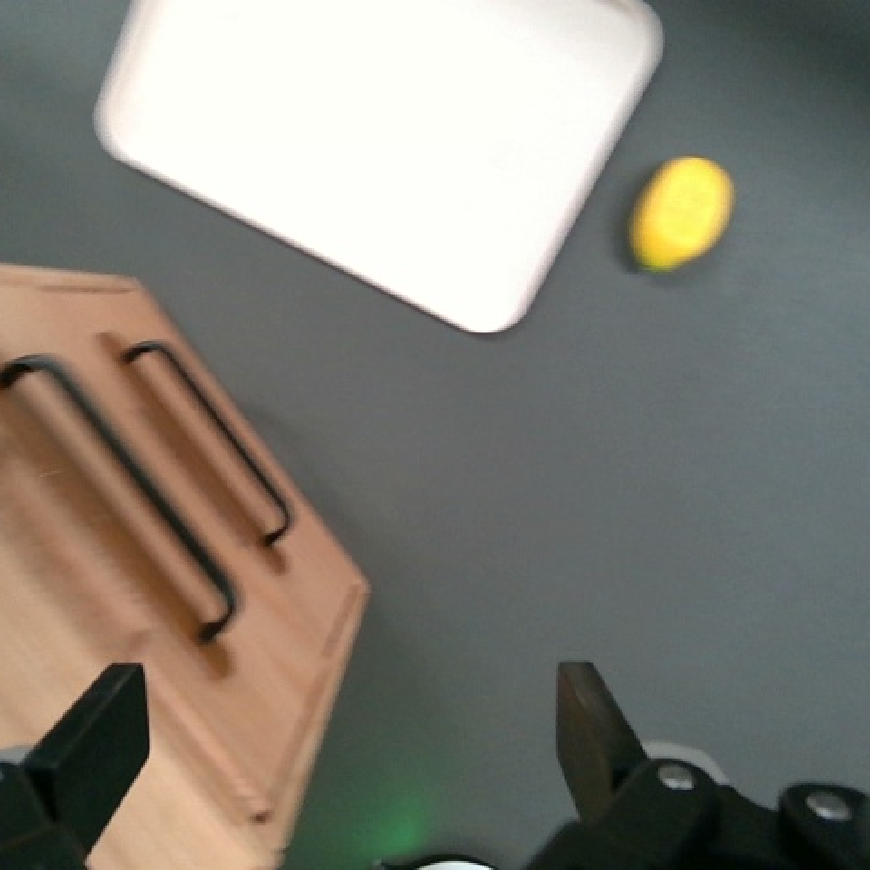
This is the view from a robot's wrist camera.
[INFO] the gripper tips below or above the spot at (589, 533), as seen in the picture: below
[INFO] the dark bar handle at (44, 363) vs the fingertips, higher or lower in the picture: higher
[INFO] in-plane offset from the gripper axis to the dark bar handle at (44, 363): 156 millimeters left; 64 millimeters up
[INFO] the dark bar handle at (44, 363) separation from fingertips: 252 millimeters
